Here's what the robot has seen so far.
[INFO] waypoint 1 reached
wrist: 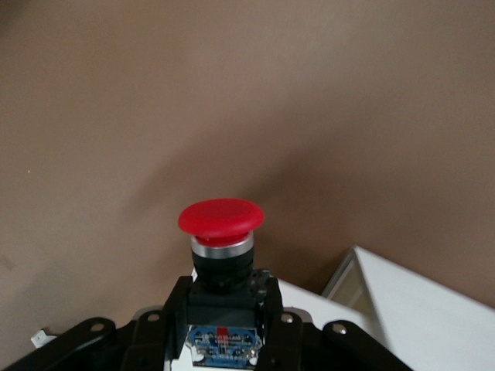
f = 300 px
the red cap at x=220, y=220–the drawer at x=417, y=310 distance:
35.2 cm
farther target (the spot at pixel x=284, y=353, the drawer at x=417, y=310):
The drawer at x=417, y=310
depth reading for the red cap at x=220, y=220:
13.0 cm
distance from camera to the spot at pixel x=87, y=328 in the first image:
10.7 cm
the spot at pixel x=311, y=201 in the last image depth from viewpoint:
45.1 cm
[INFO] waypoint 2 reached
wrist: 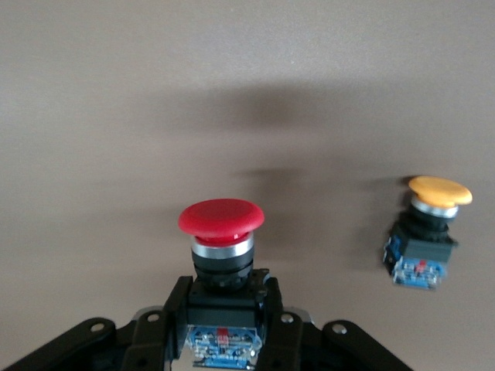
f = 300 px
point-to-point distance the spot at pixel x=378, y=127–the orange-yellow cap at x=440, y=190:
6.1 cm
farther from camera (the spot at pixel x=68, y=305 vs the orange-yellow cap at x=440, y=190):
The spot at pixel x=68, y=305
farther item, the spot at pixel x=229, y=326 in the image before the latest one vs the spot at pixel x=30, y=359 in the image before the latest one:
The spot at pixel x=229, y=326 in the image before the latest one
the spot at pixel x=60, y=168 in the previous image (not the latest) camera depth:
49.4 cm
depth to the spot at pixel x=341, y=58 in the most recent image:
20.4 cm
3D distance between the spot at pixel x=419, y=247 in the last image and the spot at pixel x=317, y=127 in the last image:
11.4 cm
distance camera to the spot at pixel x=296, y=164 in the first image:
43.5 cm
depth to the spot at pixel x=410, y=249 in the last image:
21.6 cm
